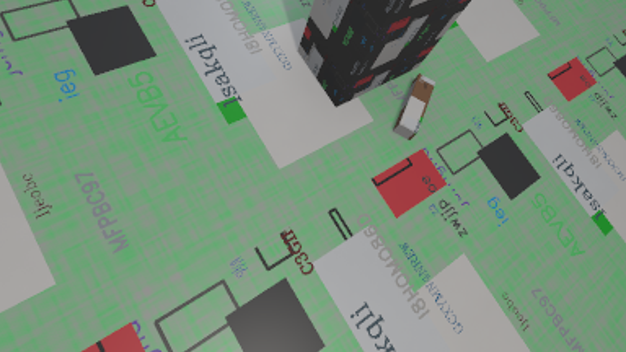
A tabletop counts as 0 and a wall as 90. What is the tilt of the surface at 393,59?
90°
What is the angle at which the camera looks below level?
67°
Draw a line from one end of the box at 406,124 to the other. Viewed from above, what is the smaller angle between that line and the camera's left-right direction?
66°
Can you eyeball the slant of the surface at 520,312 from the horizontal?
0°
